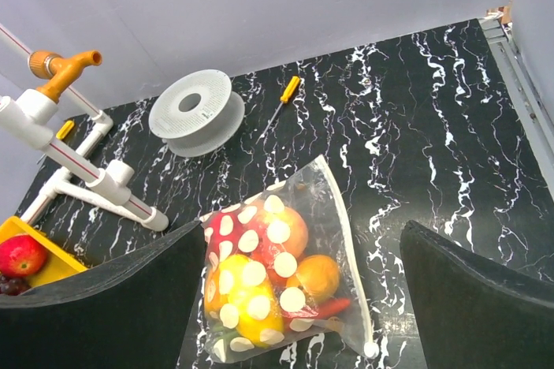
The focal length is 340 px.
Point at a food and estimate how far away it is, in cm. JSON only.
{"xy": [318, 274], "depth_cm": 41.9}
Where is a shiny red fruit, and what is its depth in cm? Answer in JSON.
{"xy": [19, 255], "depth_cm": 63.7}
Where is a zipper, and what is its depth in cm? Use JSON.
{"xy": [351, 259], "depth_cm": 43.1}
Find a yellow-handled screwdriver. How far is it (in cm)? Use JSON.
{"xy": [289, 89], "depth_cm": 73.2}
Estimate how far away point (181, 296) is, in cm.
11.9
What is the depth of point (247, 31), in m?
0.753
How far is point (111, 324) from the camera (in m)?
0.077
